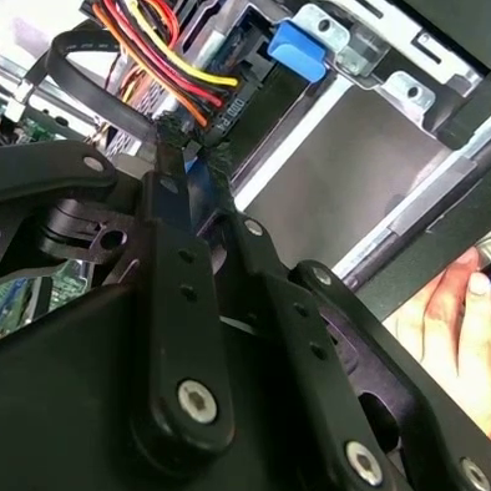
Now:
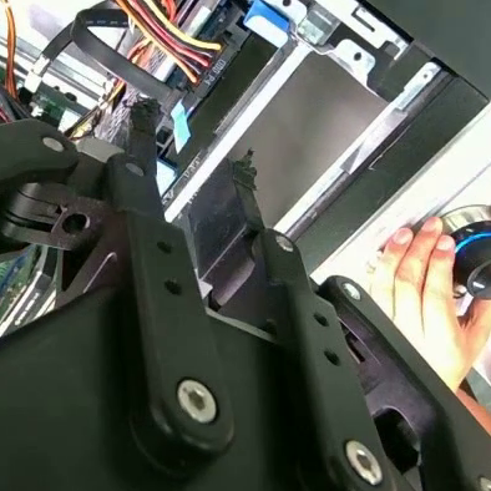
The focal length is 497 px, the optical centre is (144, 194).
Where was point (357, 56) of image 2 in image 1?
[411, 92]
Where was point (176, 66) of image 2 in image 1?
[179, 106]
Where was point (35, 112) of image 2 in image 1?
[21, 141]
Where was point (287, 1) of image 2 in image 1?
[324, 25]
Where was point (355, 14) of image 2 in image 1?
[417, 41]
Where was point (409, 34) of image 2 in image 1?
[486, 65]
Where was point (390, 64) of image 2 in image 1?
[457, 102]
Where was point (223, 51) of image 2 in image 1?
[241, 89]
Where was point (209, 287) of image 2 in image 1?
hidden
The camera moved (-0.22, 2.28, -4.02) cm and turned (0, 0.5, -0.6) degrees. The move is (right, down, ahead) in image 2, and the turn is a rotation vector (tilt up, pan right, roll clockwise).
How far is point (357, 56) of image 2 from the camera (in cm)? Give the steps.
Match in image 1: (411, 92)
Lens distortion: small
With the camera's turn undone = (411, 92) rotated by (0, -0.5, 0.6) degrees = (406, 95)
Disparity in x = 406 - 357 = 49 px
Pixels from centre = 406 - 144 = 262 px
Depth = (focal length × move right - pixels from centre × move ahead) / disparity = (497 × (-0.22) - 262 × (-4.02)) / 49 = (-109.34 - (-1053.24)) / 49 = 943.9 / 49 = 19.3 cm
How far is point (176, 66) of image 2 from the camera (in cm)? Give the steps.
Match in image 1: (179, 106)
Lens distortion: small
With the camera's turn undone = (179, 106) rotated by (0, -0.5, 0.6) degrees = (176, 106)
Disparity in y = 106 - 66 = 40 px
Pixels from centre = 106 - 194 = -88 px
Depth = (focal length × move down - pixels from centre × move ahead) / disparity = (497 × 2.28 - (-88) × (-4.02)) / 40 = (1133.16 - 353.76) / 40 = 779.4 / 40 = 19.5 cm
